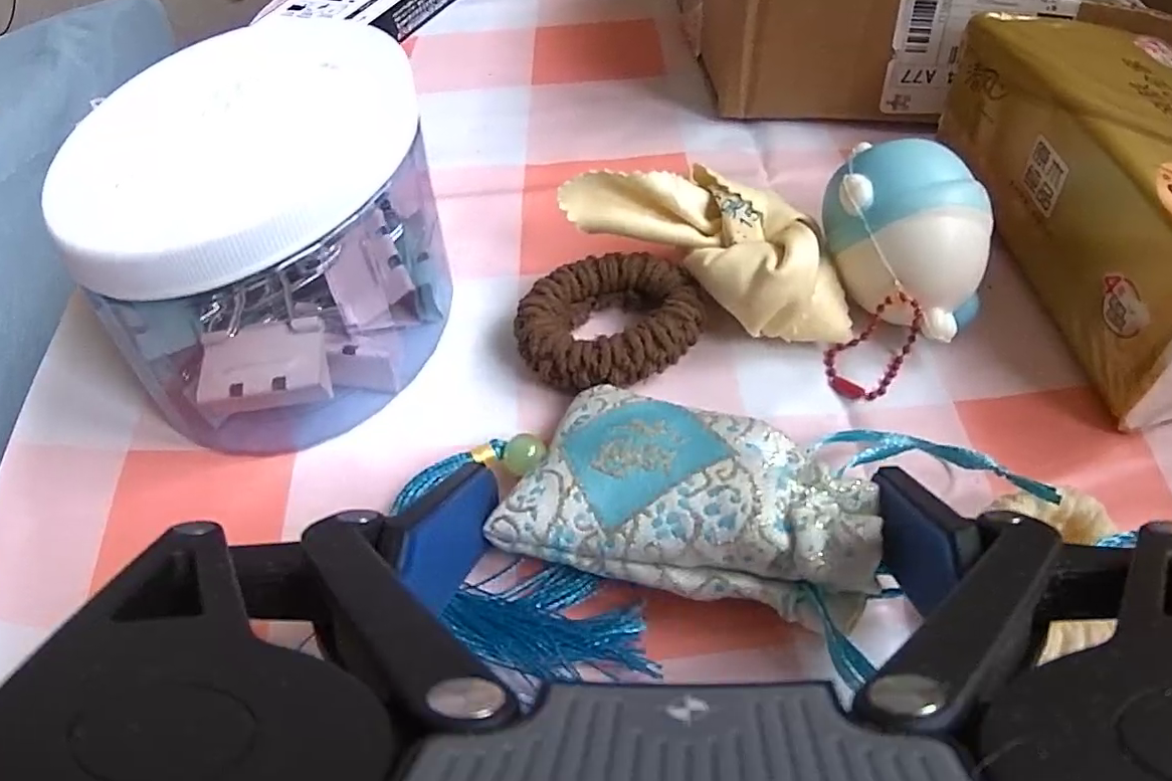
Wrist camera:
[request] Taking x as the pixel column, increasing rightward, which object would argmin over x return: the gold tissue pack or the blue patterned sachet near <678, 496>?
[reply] The blue patterned sachet.
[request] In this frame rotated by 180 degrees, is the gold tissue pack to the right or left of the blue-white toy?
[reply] Left.
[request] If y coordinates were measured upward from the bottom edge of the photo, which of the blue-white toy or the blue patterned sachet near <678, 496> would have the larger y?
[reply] The blue-white toy.
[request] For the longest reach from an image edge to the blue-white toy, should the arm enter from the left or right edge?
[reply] Left.
